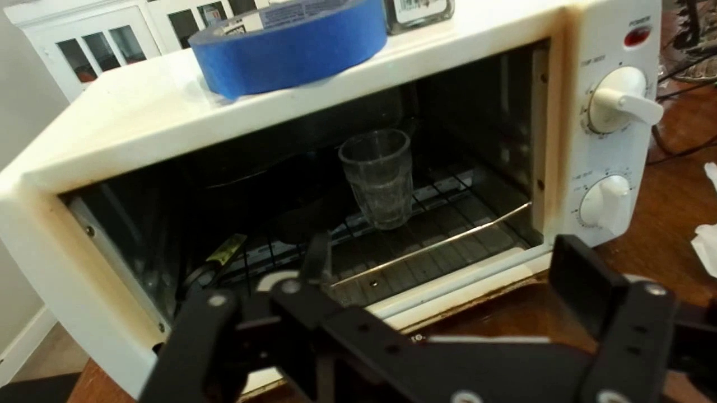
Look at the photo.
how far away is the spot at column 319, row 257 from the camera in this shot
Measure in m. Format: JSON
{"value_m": 0.134}
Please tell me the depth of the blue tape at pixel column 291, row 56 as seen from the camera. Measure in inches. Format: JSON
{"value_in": 7.4}
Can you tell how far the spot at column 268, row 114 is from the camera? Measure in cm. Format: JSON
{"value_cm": 19.8}
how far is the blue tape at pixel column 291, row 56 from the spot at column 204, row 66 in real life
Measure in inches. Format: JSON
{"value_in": 1.8}
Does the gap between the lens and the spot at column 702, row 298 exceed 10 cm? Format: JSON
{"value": true}
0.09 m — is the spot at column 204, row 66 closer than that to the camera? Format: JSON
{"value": false}
